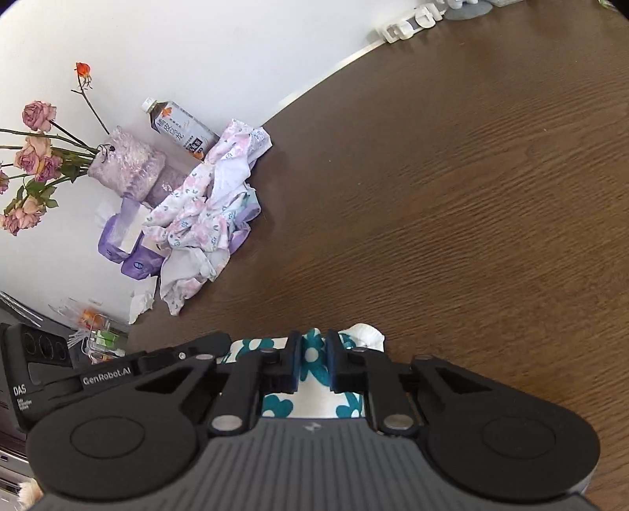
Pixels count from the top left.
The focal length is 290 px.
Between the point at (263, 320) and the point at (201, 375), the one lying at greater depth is the point at (263, 320).
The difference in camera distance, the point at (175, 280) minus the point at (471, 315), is 8.7 in.
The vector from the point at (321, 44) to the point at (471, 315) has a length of 18.5 in.
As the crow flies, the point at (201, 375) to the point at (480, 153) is 8.9 in.
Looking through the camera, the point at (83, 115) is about 16.0 in away.
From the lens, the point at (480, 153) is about 7.3 in away.
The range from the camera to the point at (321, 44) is 15.3 in.
